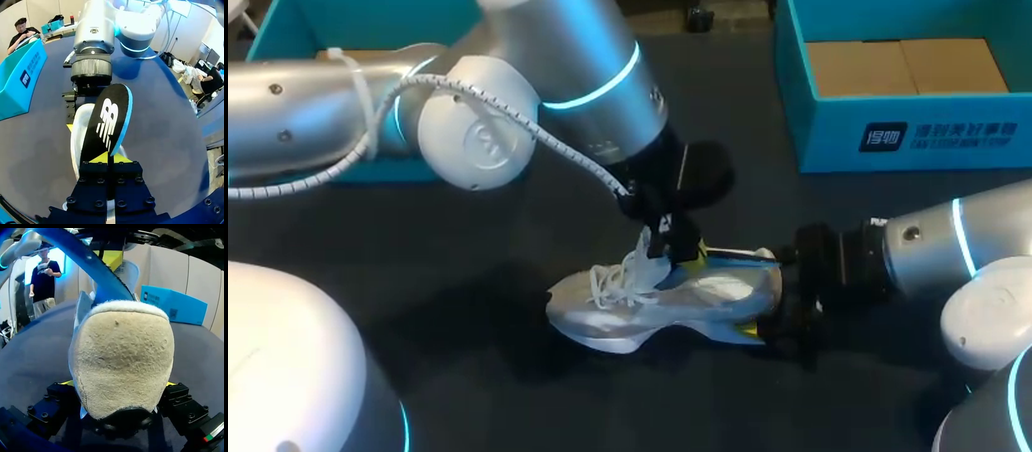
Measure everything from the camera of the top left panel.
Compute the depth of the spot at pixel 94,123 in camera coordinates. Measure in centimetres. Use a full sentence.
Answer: Looking through the camera, the spot at pixel 94,123 is about 12.6 cm away.
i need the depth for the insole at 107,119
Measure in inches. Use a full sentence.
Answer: The distance from the camera to the insole at 107,119 is 4.3 in.
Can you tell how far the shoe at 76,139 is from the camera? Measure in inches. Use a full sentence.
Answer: The estimated depth of the shoe at 76,139 from the camera is 6.1 in.
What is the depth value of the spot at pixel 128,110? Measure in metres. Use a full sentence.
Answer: The camera is separated from the spot at pixel 128,110 by 0.093 m.
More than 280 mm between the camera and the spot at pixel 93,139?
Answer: No
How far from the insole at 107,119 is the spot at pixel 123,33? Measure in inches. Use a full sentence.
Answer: The vector from the spot at pixel 123,33 to the insole at 107,119 has a length of 8.8 in.
